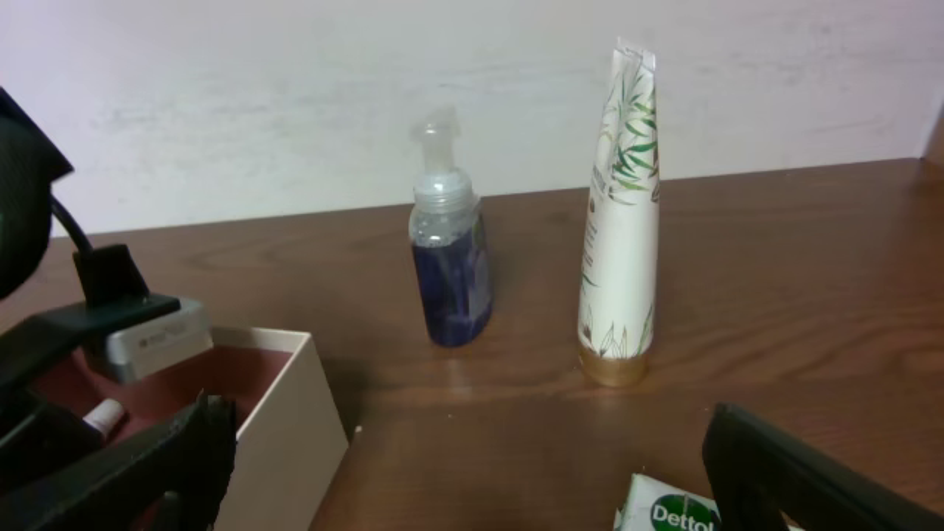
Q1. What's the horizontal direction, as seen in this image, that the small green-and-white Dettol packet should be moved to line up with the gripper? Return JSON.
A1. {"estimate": "left"}

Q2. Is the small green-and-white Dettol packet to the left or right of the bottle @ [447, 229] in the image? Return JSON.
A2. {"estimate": "right"}

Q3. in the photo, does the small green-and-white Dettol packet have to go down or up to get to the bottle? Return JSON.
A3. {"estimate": "up"}

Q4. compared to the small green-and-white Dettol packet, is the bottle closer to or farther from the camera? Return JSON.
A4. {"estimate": "farther"}

